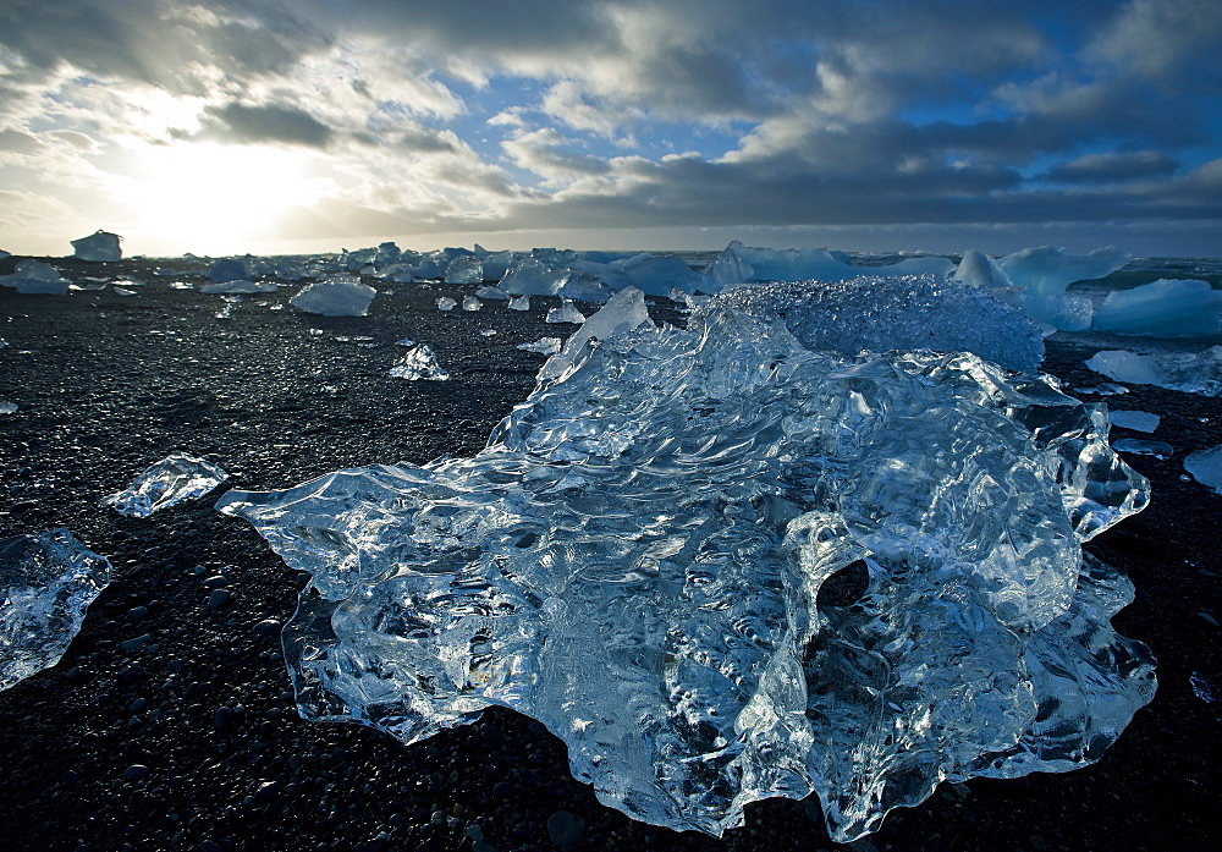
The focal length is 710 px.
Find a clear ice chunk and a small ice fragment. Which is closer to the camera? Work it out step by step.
Clear ice chunk: pixel (731, 576), depth ≈ 61.6 cm
Small ice fragment: pixel (166, 485), depth ≈ 89.2 cm
Compare the depths: 61.6 < 89.2
Answer: clear ice chunk
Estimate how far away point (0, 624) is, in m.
0.64
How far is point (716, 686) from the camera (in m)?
0.55
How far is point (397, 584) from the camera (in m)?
0.63
